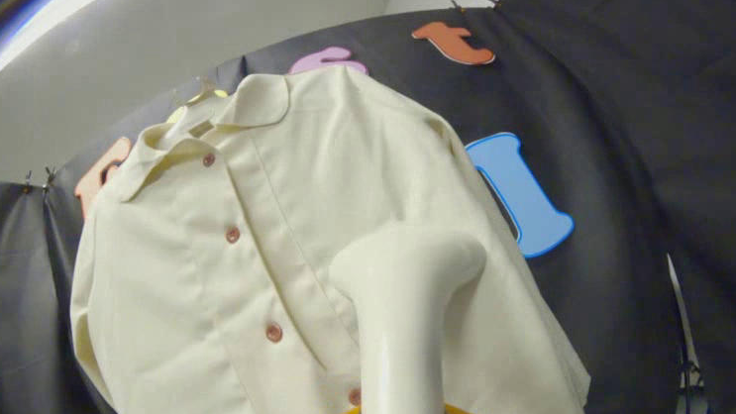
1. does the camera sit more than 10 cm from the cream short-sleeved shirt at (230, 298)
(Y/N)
Y
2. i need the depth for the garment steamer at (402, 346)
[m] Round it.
approximately 0.12 m
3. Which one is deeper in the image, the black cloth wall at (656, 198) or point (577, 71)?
point (577, 71)
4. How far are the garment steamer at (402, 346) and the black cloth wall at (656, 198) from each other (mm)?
approximately 823 mm
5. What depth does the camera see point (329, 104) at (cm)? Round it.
approximately 33 cm
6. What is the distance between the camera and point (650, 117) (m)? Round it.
approximately 0.58 m
